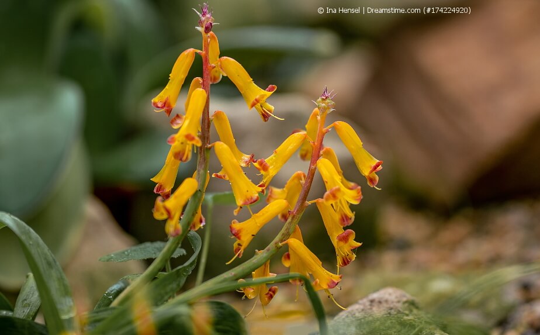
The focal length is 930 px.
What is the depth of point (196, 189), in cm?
39.1
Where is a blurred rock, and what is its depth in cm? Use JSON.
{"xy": [384, 316], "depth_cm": 42.3}
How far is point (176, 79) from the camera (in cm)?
41.3
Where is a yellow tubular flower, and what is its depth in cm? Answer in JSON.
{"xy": [189, 127], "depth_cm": 38.7}
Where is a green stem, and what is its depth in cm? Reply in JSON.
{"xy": [195, 197], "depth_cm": 39.4}
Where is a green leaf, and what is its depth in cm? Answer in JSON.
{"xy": [152, 293], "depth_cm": 37.9}
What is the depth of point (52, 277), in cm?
37.6
